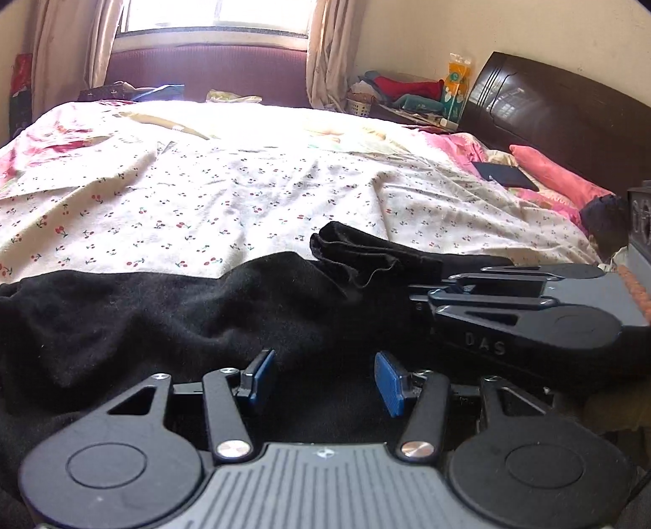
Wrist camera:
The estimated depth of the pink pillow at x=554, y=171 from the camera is 74.4 centimeters.
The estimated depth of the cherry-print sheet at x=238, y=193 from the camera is 42.4 centimeters.
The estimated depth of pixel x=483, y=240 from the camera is 46.4 centimeters.
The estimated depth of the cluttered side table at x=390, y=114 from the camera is 167.6 centimeters.
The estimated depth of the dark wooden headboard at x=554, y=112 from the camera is 96.8 centimeters.
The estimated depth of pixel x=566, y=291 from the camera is 14.3 centimeters.
